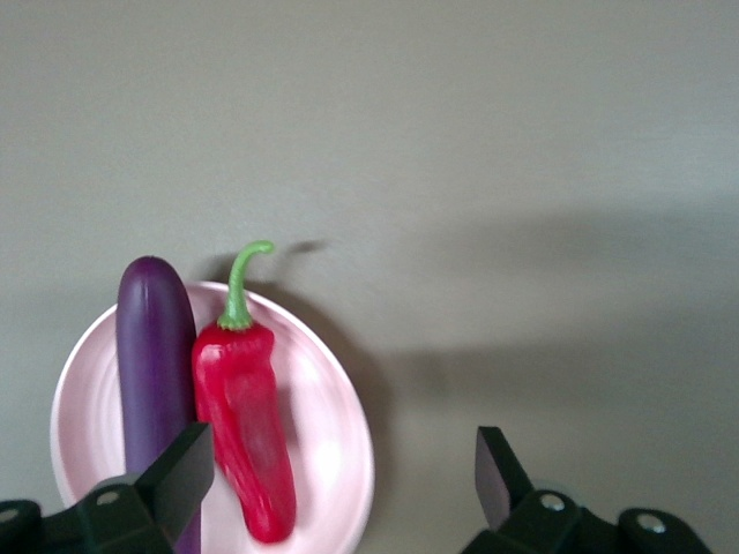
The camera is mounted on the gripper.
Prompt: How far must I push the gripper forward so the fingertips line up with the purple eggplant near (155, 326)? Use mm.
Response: 58 millimeters.

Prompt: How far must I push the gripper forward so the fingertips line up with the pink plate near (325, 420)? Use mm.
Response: 99 millimeters.

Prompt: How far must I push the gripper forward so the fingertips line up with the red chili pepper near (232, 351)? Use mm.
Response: 68 millimeters.

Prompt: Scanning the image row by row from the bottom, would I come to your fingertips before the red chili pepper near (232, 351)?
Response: Yes.

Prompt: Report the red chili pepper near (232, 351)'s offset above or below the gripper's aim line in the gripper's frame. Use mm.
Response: Up: 20 millimeters.

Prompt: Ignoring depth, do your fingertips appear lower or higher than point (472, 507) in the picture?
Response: Higher.

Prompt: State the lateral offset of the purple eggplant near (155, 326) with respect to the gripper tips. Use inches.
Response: Left: 3.8 inches.

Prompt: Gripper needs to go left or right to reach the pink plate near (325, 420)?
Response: Left.

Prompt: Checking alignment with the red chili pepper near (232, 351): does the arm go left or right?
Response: Left.

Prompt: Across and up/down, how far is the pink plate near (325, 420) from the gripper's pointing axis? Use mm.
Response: Left: 18 millimeters, down: 29 millimeters.

